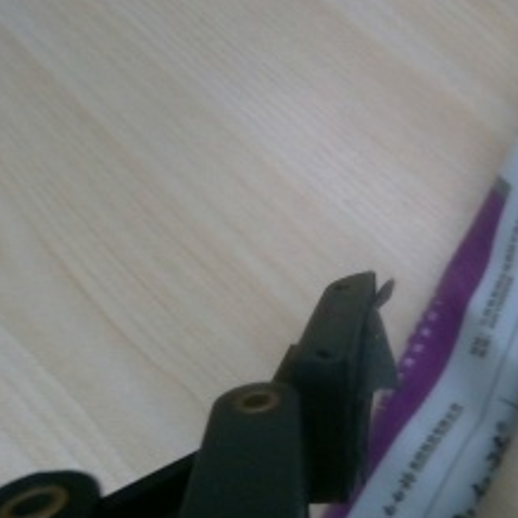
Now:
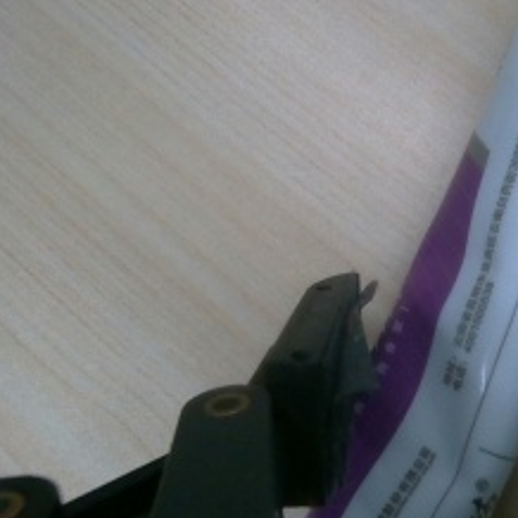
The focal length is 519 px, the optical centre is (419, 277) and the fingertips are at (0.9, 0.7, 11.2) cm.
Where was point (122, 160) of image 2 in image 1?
[211, 182]
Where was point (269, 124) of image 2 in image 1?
[331, 163]
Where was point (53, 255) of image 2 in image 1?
[145, 252]
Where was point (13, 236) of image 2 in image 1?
[114, 234]
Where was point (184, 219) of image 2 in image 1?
[257, 231]
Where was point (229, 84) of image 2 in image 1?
[301, 130]
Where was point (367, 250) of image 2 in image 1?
[405, 264]
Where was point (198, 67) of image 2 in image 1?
[278, 117]
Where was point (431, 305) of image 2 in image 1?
[462, 298]
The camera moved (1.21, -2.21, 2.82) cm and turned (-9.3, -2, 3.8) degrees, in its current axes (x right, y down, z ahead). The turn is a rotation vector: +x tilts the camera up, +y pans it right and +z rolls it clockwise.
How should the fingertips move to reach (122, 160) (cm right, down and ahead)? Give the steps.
Same point in image 1: (211, 182)
Lens distortion: small
With the camera's turn undone = (211, 182) rotated by (9.3, 2, -3.8) degrees = (215, 108)
Shift in x = 215 - 122 = 93 px
Pixels from centre = 215 - 419 = -204 px
Depth = (focal length · move right - pixels from centre · move ahead) / shift = (519 · 1.21 - (-204) · 2.82) / 93 = (627.99 - (-575.28)) / 93 = 1203.27 / 93 = 12.9 cm
Right of the camera = (x - centre x) · depth / focal length = (122 - 419) · 12.9 / 519 = -7.4 cm
Down from the camera = (y - centre y) · depth / focal length = (160 - 277) · 12.9 / 519 = -2.9 cm
From the fingertips = (right, down, depth) - fingertips = (-7.4, -2.9, 12.9) - (0.9, 0.7, 11.2) = (-8.3, -3.6, 1.7) cm
Between the fingers? no
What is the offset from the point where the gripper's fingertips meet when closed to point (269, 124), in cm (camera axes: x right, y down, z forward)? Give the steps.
Same point in image 1: (331, 163)
Lens distortion: small
With the camera's turn undone = (331, 163) rotated by (9.3, 2, -3.8) degrees = (335, 78)
Shift in x = 335 - 269 = 66 px
Pixels from centre = 335 - 419 = -84 px
Depth = (focal length · move right - pixels from centre · move ahead) / shift = (519 · 1.21 - (-84) · 2.82) / 66 = (627.99 - (-236.88)) / 66 = 864.87 / 66 = 13.1 cm
Right of the camera = (x - centre x) · depth / focal length = (269 - 419) · 13.1 / 519 = -3.8 cm
Down from the camera = (y - centre y) · depth / focal length = (124 - 277) · 13.1 / 519 = -3.9 cm
From the fingertips = (right, down, depth) - fingertips = (-3.8, -3.9, 13.1) - (0.9, 0.7, 11.2) = (-4.7, -4.6, 1.9) cm
Between the fingers? no
